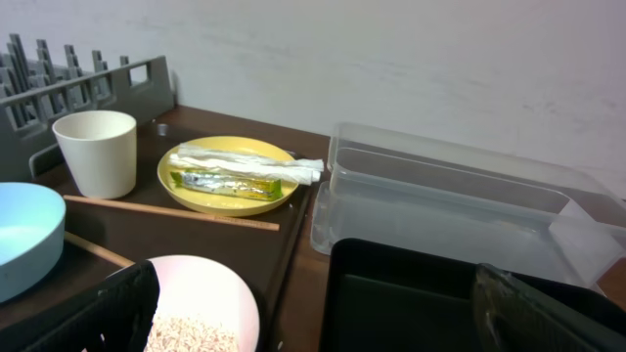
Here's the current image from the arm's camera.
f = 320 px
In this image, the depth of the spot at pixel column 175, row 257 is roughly 264 mm.
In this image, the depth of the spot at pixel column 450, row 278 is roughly 312 mm.
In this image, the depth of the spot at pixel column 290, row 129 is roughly 610 mm.
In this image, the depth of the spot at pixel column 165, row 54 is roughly 592 mm.
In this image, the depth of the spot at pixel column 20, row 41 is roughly 582 mm.
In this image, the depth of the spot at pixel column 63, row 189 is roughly 359 mm.
